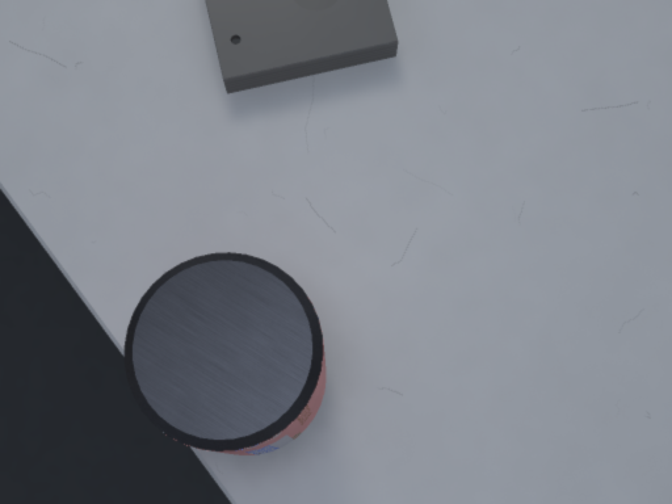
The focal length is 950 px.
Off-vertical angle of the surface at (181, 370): 90°
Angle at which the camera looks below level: 77°
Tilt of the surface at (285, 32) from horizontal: 0°
